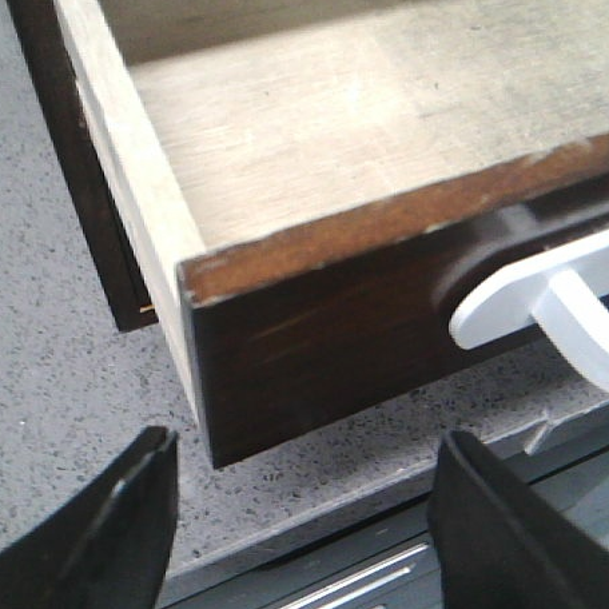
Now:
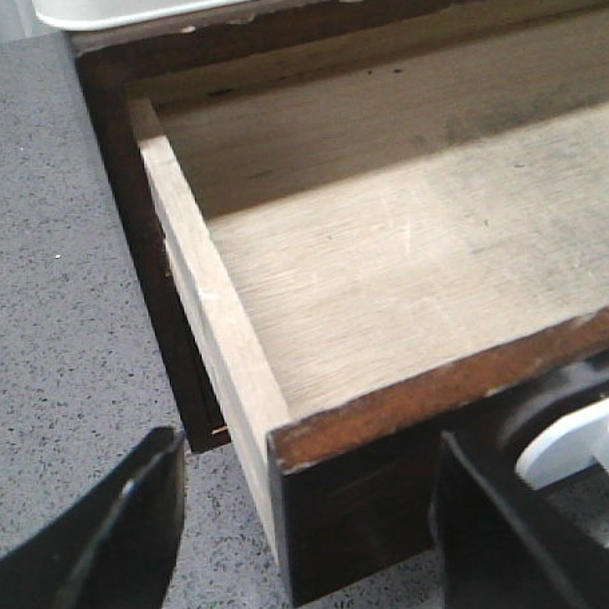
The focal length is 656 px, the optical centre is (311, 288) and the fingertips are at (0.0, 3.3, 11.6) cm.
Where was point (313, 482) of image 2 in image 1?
[229, 323]
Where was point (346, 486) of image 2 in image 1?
[265, 329]
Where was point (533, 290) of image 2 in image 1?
[480, 158]
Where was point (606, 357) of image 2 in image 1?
[554, 206]
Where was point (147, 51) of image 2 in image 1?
out of view
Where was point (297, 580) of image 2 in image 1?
[216, 436]
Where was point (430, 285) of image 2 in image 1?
[374, 148]
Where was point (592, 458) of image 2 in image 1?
[529, 318]
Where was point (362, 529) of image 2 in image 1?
[287, 384]
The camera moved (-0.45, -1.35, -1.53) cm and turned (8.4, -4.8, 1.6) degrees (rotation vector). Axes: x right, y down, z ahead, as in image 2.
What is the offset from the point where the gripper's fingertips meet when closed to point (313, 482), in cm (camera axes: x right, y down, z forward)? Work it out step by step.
Match in image 1: (229, 323)
Lens distortion: small
Without the rotation = (229, 323) rotated by (-8.4, 4.8, -1.6) degrees = (286, 422)
Parallax in y = 422 - 482 = -60 px
Pixels from centre = 422 - 288 = 134 px
Depth = (focal length * move down - pixels from centre * move ahead) / parallax = (656 * (-1.35) - 134 * (-1.53)) / (-60) = (-885.6 - (-205.02)) / (-60) = -680.58 / (-60) = 11.3 cm
Right of the camera = (x - centre x) * depth / focal length = (313 - 311) * 11.3 / 656 = 0.0 cm
Down from the camera = (y - centre y) * depth / focal length = (482 - 288) * 11.3 / 656 = 3.3 cm
From the fingertips = (right, down, depth) - fingertips = (0.0, 3.3, 11.3) - (0.0, 3.3, 11.6) = (0.0, 0.0, -0.3) cm
If I closed now, would that point be between the fingertips? yes
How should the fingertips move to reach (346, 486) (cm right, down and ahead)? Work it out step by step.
Match in image 1: (265, 329)
Lens distortion: small
Without the rotation = (265, 329) rotated by (-8.4, 4.8, -1.6) degrees = (322, 428)
Parallax in y = 428 - 486 = -58 px
Pixels from centre = 428 - 288 = 140 px
Depth = (focal length * move down - pixels from centre * move ahead) / parallax = (656 * (-1.35) - 140 * (-1.53)) / (-58) = (-885.6 - (-214.2)) / (-58) = -671.4 / (-58) = 11.6 cm
Right of the camera = (x - centre x) * depth / focal length = (346 - 311) * 11.6 / 656 = 0.6 cm
Down from the camera = (y - centre y) * depth / focal length = (486 - 288) * 11.6 / 656 = 3.5 cm
From the fingertips = (right, down, depth) - fingertips = (0.6, 3.5, 11.6) - (0.0, 3.3, 11.6) = (0.6, 0.2, 0.0) cm
If I closed now, would that point be between the fingertips? yes
